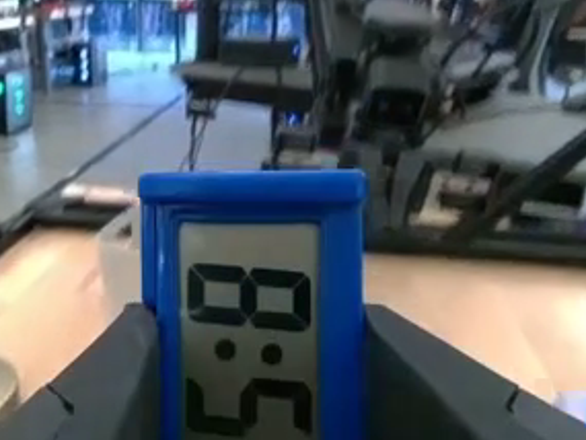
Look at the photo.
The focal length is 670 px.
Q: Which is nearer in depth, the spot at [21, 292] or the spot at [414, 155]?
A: The spot at [414, 155].
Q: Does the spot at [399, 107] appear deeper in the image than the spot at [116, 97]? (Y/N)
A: N.
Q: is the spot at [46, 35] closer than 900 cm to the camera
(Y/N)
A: Y.
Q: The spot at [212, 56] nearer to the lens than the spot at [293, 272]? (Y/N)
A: N.
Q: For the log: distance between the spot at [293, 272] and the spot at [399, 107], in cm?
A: 46.8 cm.
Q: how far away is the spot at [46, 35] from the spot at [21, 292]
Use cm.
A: 514.9 cm.
